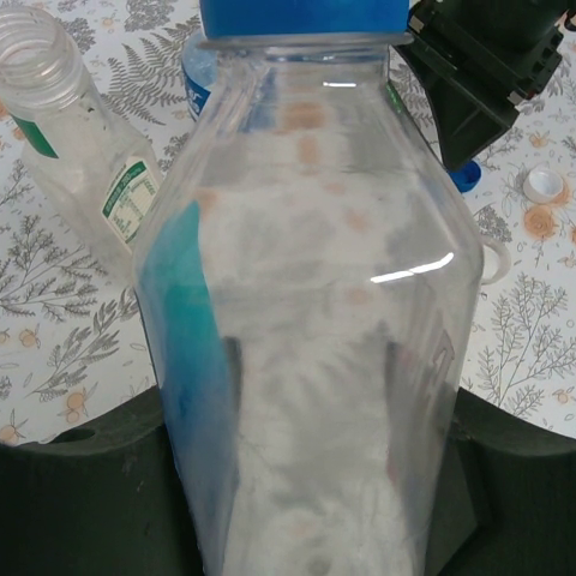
If the bottle at (x=90, y=162) were moved slightly rightward in the frame, would it get farther from the white cap at (x=544, y=185) in the image?
(A) no
(B) yes
Answer: A
With only rightward moves allowed in the camera's view, which of the white cap at (x=544, y=185) or the bottle at (x=90, y=162) should be moved to close the gap between them?
(A) the white cap
(B) the bottle
Answer: B
A robot ignoring depth compares the image sizes of the white cap at (x=544, y=185) and the bottle at (x=90, y=162). Would it underestimate or overestimate the true size of the bottle at (x=90, y=162) relative to the white cap at (x=544, y=185)?
(A) underestimate
(B) overestimate
Answer: B
